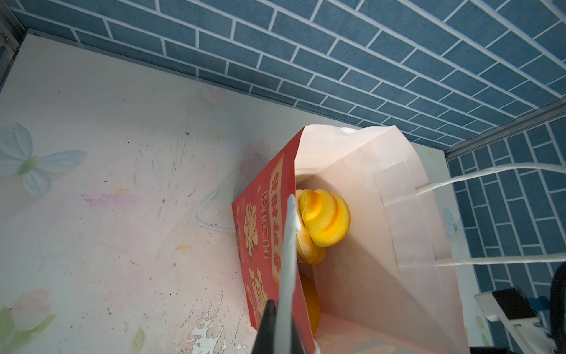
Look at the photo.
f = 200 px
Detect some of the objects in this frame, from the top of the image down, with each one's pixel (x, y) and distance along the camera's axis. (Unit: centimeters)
1. yellow bread-shaped toy: [326, 215], 24.8 cm
2. yellow bread-shaped toy: [308, 252], 26.2 cm

